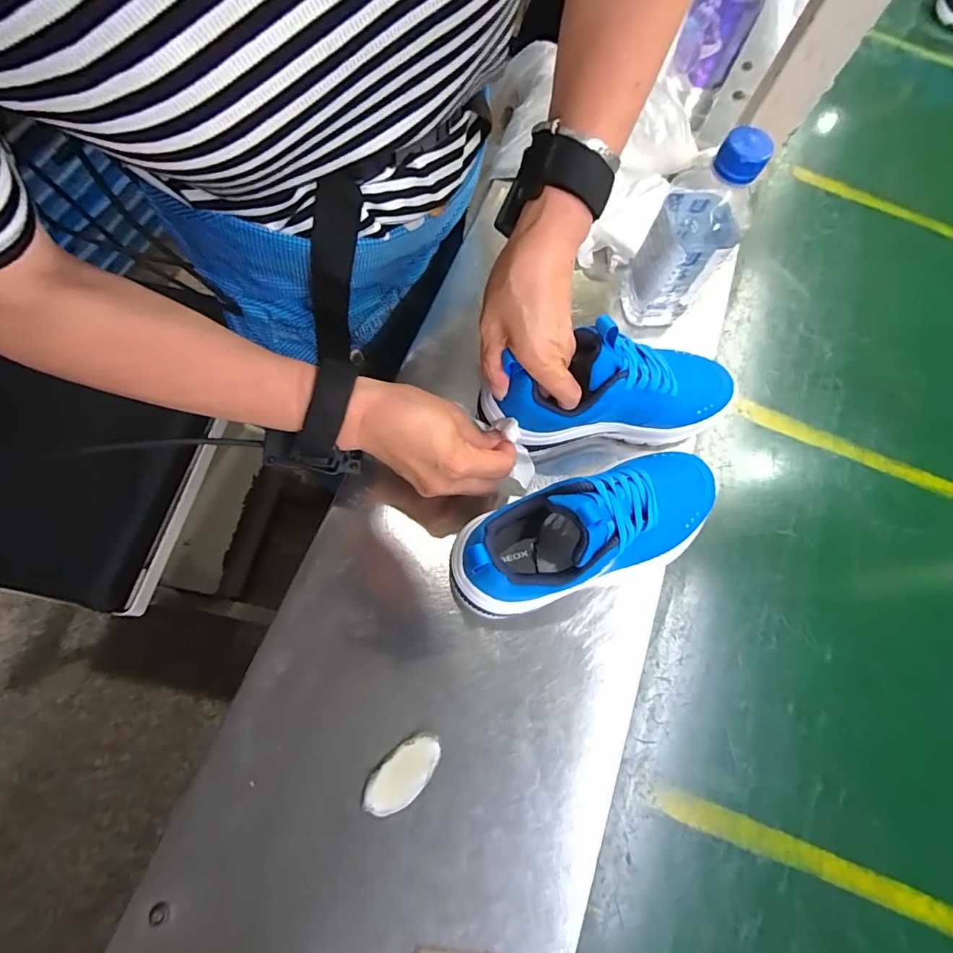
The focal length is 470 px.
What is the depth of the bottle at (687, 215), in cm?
39.7
